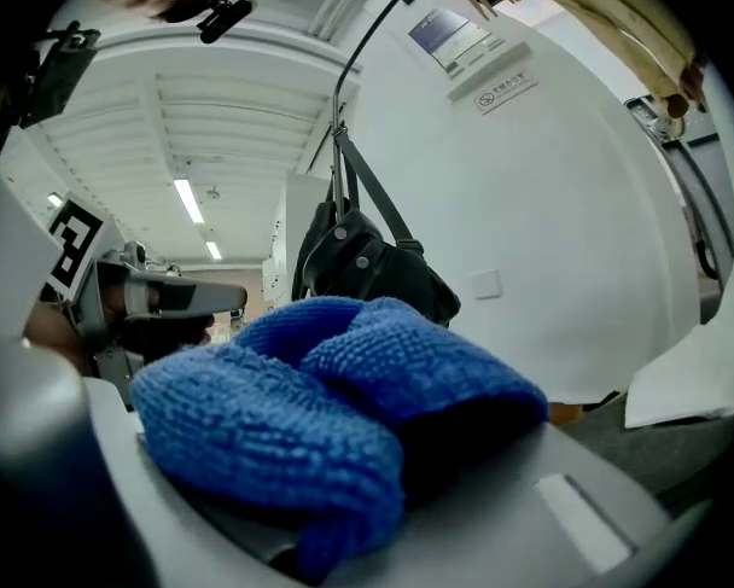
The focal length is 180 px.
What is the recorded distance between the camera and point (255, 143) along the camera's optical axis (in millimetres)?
1597

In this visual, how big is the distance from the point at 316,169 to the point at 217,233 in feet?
10.140

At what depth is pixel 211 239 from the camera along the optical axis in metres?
3.251

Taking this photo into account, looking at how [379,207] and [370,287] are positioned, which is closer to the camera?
[370,287]

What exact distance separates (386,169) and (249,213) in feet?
10.582

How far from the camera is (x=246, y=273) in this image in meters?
5.150

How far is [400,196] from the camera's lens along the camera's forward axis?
0.853 metres

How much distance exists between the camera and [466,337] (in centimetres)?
61.8

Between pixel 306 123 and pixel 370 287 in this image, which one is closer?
pixel 370 287

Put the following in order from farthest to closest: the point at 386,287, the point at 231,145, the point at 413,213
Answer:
1. the point at 231,145
2. the point at 413,213
3. the point at 386,287

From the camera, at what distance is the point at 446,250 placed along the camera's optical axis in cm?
67.3

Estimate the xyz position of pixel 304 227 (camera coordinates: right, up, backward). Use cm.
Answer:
(-42.8, 45.5, -117.1)

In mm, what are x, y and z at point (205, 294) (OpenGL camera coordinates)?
(-132, -1, -121)

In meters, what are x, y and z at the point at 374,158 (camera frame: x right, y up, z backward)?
(0.051, 0.861, -0.995)

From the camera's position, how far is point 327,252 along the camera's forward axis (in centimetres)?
26.0

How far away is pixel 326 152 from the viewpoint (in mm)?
1642

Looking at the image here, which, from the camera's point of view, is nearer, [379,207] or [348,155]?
[379,207]

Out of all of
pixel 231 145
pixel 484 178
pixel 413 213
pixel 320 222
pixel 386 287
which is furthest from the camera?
pixel 231 145

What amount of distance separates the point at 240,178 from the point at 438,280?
3149 mm

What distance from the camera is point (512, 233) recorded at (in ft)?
1.523

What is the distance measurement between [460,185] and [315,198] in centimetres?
103.1

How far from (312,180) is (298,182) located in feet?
0.377

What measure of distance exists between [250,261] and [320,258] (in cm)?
613.1
